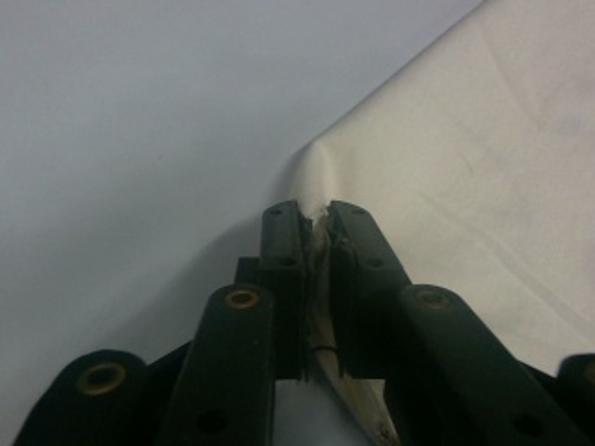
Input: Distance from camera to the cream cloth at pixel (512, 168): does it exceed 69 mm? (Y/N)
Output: Y
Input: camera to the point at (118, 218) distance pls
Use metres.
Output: The point at (118, 218) sits about 0.109 m away.
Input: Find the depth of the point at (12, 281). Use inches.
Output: Looks like 3.9 in.
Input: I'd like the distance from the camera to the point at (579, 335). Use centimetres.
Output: The depth is 11.4 cm.
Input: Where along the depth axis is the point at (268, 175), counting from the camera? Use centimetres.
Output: Maybe 12.0 cm.
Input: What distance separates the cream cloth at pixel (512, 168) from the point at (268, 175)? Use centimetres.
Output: They're about 8.0 cm apart.
